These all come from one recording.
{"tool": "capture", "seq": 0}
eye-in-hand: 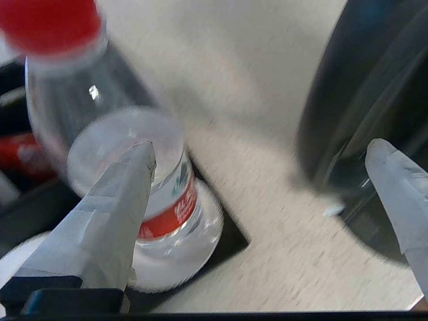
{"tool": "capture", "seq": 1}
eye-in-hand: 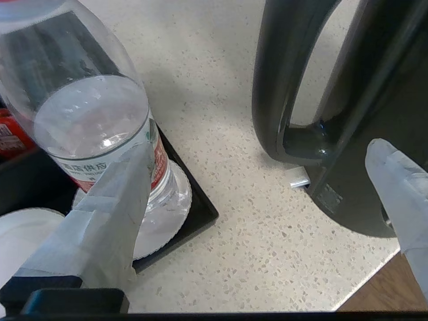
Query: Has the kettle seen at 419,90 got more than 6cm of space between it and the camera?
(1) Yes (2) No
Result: 1
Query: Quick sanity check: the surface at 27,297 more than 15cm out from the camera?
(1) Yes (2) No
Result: 2
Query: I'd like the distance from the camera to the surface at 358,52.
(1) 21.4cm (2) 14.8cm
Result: 2
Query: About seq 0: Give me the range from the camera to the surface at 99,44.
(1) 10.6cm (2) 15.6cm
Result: 1
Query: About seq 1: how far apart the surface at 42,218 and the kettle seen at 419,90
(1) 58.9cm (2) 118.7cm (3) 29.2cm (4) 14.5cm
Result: 3
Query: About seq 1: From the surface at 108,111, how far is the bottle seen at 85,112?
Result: 1.2cm
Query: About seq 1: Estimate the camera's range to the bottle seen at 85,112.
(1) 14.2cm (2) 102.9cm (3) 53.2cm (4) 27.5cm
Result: 1
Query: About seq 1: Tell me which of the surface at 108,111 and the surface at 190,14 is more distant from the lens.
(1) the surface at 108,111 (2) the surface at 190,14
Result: 2
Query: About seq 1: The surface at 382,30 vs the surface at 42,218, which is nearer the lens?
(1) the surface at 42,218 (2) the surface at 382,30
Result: 2
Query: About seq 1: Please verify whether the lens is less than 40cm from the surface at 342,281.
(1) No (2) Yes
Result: 2
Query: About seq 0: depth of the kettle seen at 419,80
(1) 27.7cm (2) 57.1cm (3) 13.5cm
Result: 3
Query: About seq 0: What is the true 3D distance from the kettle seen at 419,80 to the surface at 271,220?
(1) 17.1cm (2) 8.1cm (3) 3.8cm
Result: 1
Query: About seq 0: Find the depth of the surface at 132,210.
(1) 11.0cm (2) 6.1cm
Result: 1
